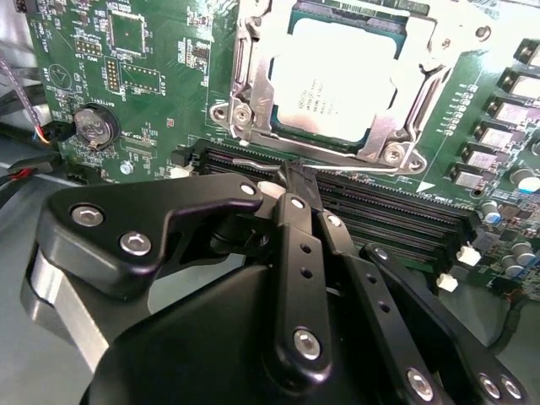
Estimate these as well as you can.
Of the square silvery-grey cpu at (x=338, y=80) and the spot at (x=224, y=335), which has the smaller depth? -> The spot at (x=224, y=335).
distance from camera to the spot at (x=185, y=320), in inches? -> 2.6 inches.
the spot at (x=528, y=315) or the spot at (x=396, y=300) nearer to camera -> The spot at (x=396, y=300).
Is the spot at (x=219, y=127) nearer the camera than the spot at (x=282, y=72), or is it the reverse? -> The spot at (x=282, y=72).
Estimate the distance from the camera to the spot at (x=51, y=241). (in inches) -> 2.7 inches.
